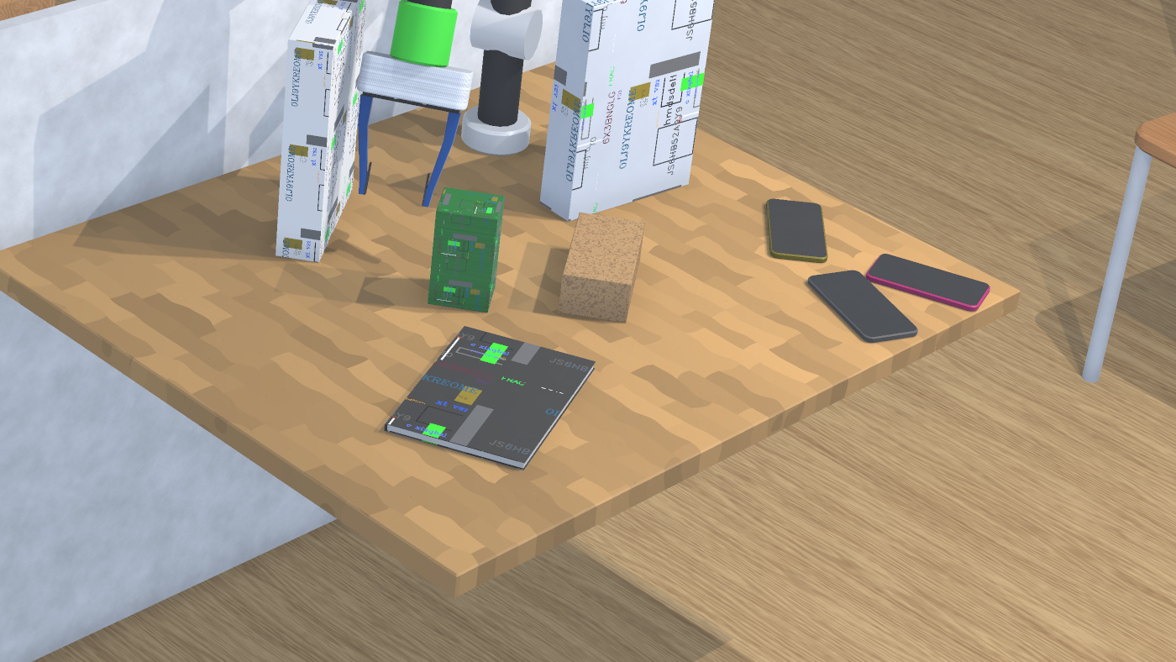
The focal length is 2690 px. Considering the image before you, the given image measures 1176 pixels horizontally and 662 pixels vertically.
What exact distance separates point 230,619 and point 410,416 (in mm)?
844

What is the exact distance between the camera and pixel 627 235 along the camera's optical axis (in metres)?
3.248

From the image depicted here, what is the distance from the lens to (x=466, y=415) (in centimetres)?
294.0

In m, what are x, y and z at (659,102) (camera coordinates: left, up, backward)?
(-0.090, 0.287, -3.388)

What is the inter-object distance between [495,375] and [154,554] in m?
0.814

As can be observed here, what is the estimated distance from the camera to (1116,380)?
4486mm

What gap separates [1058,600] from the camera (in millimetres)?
3914

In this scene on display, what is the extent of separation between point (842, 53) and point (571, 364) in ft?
8.515

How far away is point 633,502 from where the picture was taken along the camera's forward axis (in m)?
2.889

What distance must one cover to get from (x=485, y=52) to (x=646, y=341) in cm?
53.5

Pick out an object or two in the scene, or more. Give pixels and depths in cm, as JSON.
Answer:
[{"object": "box", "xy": [465, 249], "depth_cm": 311.8}]

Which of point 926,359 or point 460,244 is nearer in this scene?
point 460,244

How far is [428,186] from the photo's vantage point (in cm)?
319.2

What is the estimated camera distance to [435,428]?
291.0 centimetres

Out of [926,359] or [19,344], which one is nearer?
[19,344]

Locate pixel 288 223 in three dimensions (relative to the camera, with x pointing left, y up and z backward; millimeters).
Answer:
(356, 127, -3195)

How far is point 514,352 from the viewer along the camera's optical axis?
306.7 centimetres

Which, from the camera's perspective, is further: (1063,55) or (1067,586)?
(1063,55)
